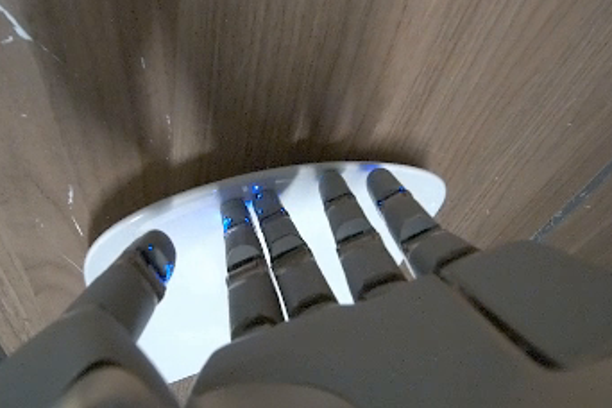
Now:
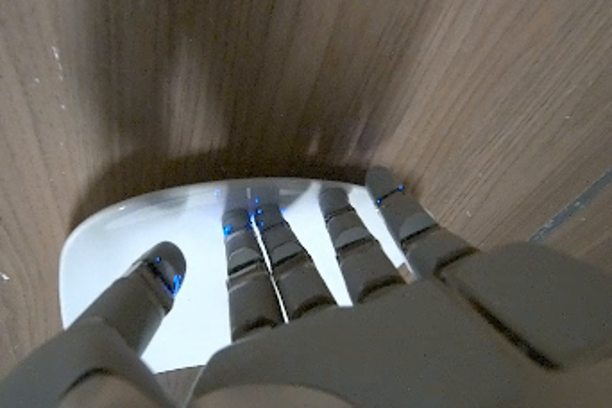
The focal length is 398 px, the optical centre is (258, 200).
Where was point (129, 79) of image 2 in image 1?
[214, 132]
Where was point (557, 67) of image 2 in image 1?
[558, 86]
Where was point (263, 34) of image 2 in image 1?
[321, 88]
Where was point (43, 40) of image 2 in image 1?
[153, 111]
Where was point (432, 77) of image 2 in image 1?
[454, 105]
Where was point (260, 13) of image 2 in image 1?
[319, 73]
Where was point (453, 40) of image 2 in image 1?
[472, 75]
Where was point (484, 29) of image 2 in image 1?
[496, 64]
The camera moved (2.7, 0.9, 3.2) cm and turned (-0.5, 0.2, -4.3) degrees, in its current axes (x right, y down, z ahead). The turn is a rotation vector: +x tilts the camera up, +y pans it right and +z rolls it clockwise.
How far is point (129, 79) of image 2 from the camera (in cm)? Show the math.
Same point in image 1: (214, 132)
Lens distortion: small, but non-square pixels can throw off triangulation
Estimated depth ≈ 13.6 cm
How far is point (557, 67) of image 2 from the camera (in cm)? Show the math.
Same point in image 1: (558, 86)
Lens distortion: small, but non-square pixels can throw off triangulation
Estimated depth ≈ 16.7 cm
